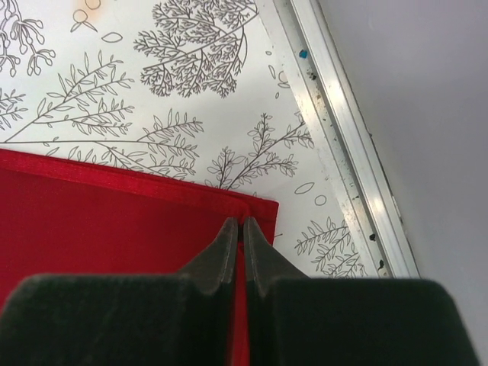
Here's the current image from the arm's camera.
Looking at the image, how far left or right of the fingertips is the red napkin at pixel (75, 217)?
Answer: Maybe 3.2 in left.
